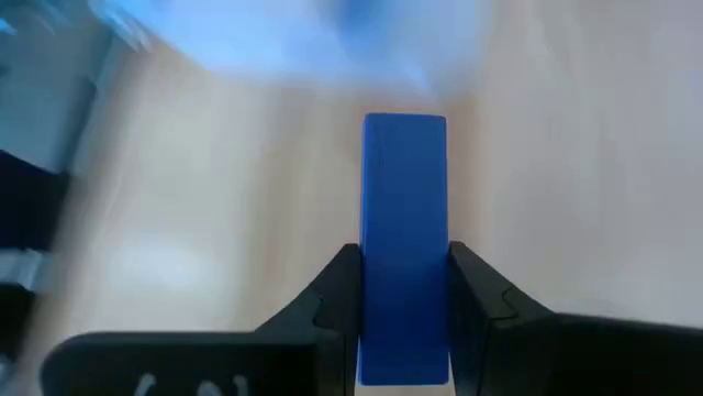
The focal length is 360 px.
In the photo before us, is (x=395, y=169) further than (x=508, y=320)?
Yes

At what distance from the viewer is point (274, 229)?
18.4cm

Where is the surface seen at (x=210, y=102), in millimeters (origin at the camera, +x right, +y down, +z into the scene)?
(-92, -61, 224)

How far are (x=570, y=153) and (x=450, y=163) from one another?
0.161 feet

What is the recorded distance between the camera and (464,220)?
15.6cm

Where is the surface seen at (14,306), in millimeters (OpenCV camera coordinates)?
(-208, 64, 217)

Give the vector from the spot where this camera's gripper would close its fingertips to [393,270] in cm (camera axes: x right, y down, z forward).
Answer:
(-0.2, -0.2, -2.4)

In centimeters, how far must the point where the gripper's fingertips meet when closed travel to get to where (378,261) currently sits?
2.4

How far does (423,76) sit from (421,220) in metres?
0.117

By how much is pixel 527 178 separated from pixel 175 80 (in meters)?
0.225

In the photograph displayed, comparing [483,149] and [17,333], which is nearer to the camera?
[483,149]

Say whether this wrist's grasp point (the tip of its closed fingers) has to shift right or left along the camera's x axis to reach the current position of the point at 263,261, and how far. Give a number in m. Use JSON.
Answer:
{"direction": "left", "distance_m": 0.058}

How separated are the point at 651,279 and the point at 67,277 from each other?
0.300 metres

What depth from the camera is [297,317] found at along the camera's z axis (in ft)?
0.211

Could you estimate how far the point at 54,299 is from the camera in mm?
217

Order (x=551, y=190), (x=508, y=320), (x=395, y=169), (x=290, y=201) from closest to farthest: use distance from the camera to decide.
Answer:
1. (x=508, y=320)
2. (x=395, y=169)
3. (x=551, y=190)
4. (x=290, y=201)

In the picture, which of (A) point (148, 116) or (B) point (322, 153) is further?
(A) point (148, 116)

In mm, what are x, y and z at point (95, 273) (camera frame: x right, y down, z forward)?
(-157, 43, 213)

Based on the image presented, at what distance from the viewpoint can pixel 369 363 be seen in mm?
82

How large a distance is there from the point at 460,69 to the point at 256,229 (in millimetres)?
131

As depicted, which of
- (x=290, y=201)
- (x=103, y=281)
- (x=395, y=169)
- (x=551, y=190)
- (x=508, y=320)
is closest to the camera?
(x=508, y=320)

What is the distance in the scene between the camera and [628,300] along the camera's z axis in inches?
5.11

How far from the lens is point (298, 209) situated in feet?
0.600

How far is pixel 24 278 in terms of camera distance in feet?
0.730

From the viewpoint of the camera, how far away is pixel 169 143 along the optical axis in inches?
8.84

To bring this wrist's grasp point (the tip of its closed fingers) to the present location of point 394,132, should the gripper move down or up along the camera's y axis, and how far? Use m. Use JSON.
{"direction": "up", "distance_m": 0.036}

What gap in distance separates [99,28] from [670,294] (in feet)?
1.209
